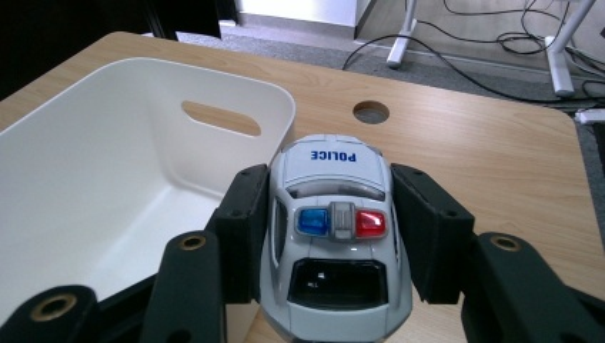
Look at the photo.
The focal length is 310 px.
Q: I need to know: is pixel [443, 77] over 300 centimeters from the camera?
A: No.
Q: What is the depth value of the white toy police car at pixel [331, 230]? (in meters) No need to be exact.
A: Approximately 0.07 meters.
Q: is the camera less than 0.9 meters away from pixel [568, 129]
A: Yes.
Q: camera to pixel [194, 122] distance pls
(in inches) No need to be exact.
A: 11 inches.
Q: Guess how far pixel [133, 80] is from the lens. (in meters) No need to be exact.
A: Somewhere near 0.27 meters.
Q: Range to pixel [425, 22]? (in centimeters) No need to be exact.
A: I'd say 190 centimeters.
